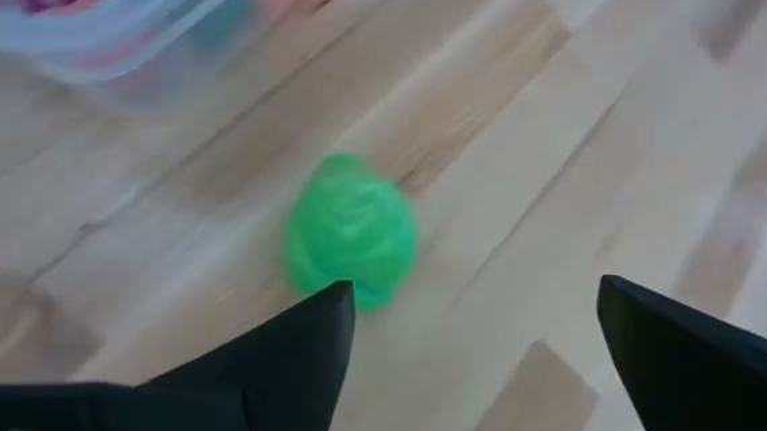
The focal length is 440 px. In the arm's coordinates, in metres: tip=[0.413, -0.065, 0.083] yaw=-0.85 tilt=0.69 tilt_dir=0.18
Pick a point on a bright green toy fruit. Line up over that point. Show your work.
Bright green toy fruit: at (351, 229)
Where the gripper would land: (380, 307)
Error right in the picture: about -0.023 m
Error up in the picture: about 0.024 m
Picture right, in the arm's axes = (cos(yaw), sin(yaw)) = (cos(-0.85), sin(-0.85)) = (0.660, -0.751)
Picture up, in the arm's axes = (-sin(yaw), cos(yaw)) = (0.751, 0.660)
Move = error right * picture right + error up * picture up = -0.023 * (0.660, -0.751) + 0.024 * (0.751, 0.660) = (0.003, 0.033) m
Goal = tip + move = (0.413, -0.065) + (0.003, 0.033) = (0.416, -0.032) m
Length of the move = sqrt(0.003^2 + 0.033^2) = 0.033 m
Lined up already (within 0.02 m)? 0.033 >= 0.02, so no
